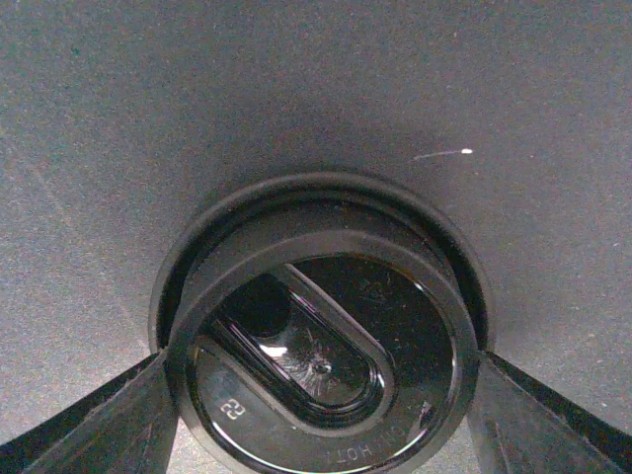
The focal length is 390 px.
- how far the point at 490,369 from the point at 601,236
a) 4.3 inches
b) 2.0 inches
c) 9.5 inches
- b
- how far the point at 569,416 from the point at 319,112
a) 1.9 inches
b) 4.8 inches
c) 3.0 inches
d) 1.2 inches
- c
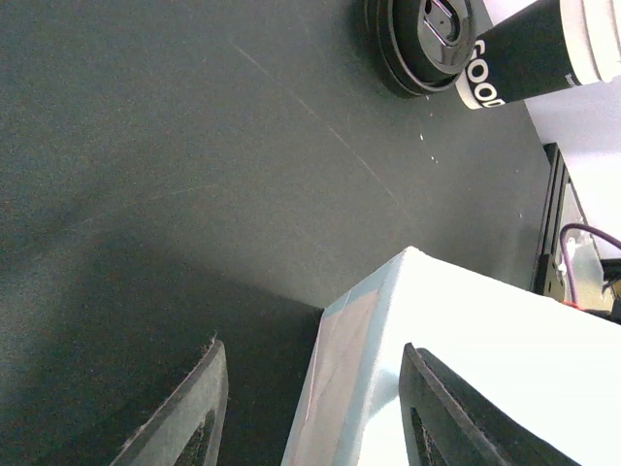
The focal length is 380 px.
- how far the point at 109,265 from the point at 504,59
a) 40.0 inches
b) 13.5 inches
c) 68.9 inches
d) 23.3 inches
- b
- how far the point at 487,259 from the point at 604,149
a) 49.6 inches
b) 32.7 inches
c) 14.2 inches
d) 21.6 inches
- c
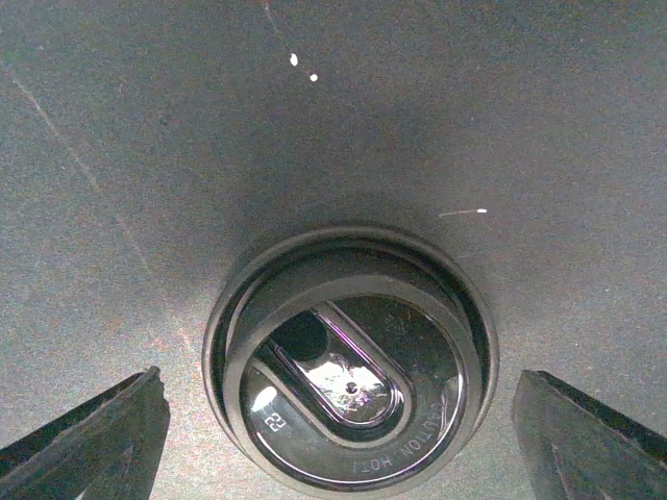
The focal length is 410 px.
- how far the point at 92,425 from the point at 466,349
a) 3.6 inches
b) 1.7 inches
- a
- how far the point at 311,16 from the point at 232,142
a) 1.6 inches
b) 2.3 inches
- a
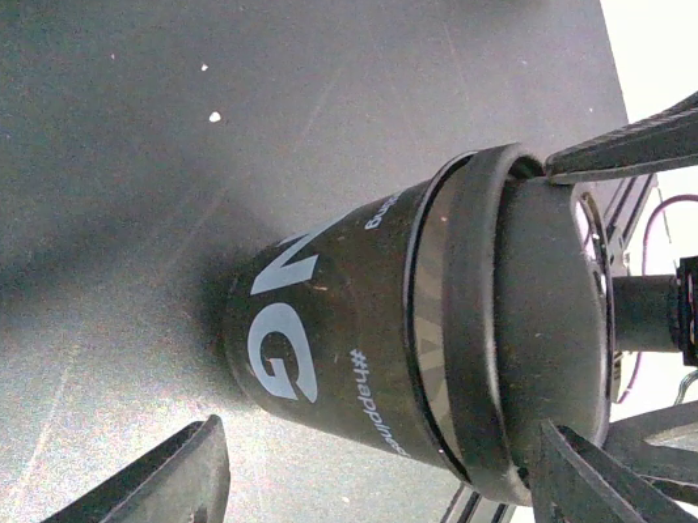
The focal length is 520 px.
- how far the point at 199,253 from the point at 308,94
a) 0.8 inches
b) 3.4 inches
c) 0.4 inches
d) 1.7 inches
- b
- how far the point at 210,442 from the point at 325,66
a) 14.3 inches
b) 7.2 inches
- b
